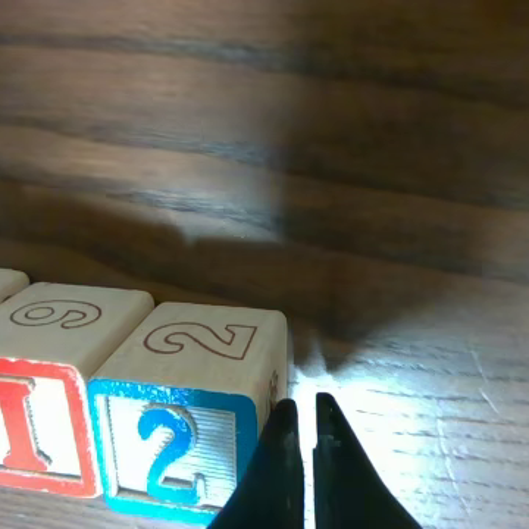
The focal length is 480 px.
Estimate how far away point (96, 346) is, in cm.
8.5
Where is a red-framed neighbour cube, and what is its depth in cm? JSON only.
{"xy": [15, 365], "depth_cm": 8.1}
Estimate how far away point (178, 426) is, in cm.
8.0
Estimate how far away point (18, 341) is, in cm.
8.6
